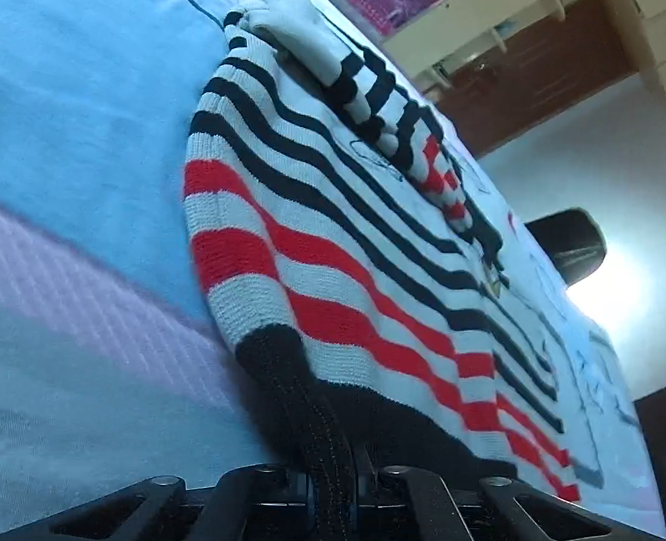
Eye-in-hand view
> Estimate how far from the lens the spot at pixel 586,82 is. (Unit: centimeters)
Its depth is about 323.7 cm.
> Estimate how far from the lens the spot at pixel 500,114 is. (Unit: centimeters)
Its depth is about 356.2 cm.
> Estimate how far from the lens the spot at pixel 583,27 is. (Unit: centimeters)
Its depth is about 286.0 cm.
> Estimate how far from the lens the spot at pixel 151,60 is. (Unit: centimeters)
Its depth is about 15.7 cm.
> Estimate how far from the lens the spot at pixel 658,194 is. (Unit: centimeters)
Its depth is about 264.7 cm.
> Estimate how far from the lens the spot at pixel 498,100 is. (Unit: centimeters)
Its depth is about 346.8 cm.
